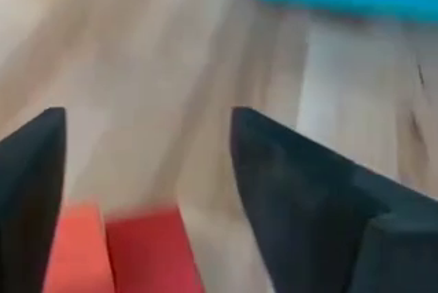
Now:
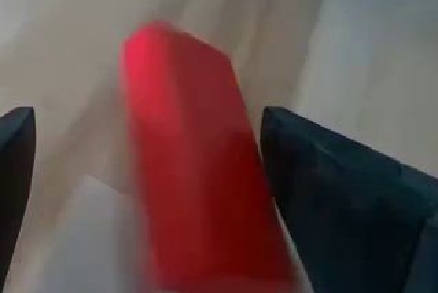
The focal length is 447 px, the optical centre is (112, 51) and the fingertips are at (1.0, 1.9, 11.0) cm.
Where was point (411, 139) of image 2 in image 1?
[366, 158]
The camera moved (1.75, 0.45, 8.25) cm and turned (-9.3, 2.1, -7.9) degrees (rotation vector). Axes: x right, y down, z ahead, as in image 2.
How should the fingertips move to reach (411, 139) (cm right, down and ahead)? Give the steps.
Match in image 1: (366, 158)
Lens distortion: small
Corrected for the turn = (366, 158) rotated by (9.3, -2.1, 7.9) degrees = (326, 113)
Parallax in x = 326 - 411 = -85 px
Pixels from centre = 326 - 112 = 214 px
Depth = (focal length * move right - pixels from centre * move ahead) / parallax = (447 * 1.75 - 214 * 8.25) / (-85) = (782.25 - 1765.5) / (-85) = -983.25 / (-85) = 11.6 cm
Right of the camera = (x - centre x) * depth / focal length = (411 - 112) * 11.6 / 447 = 7.8 cm
Down from the camera = (y - centre y) * depth / focal length = (139 - 51) * 11.6 / 447 = 2.3 cm
Offset = (right, down, depth) - fingertips = (7.8, 2.3, 11.6) - (1.0, 1.9, 11.0) = (6.8, 0.4, 0.6) cm
Would closing now pinch that exact spot? no
